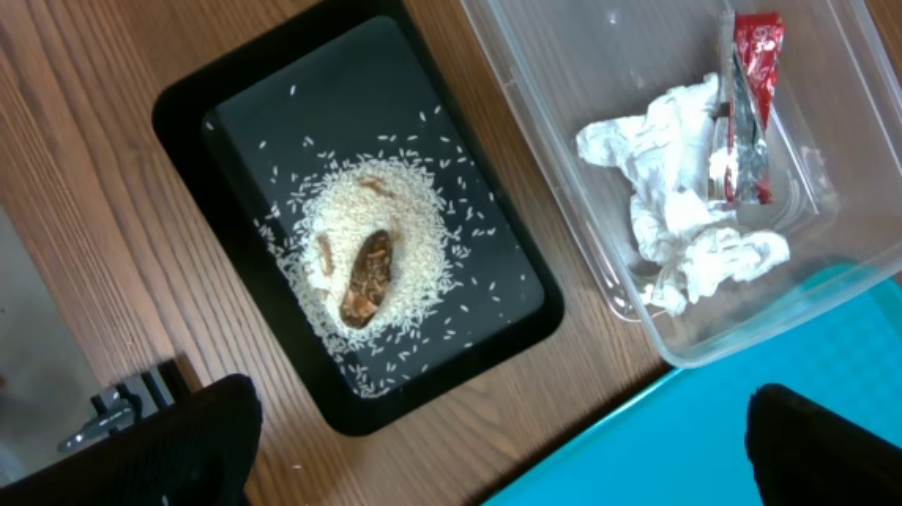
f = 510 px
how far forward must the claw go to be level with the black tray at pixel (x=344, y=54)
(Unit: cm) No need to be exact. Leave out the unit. 31
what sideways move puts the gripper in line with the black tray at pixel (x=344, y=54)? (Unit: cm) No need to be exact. left 12
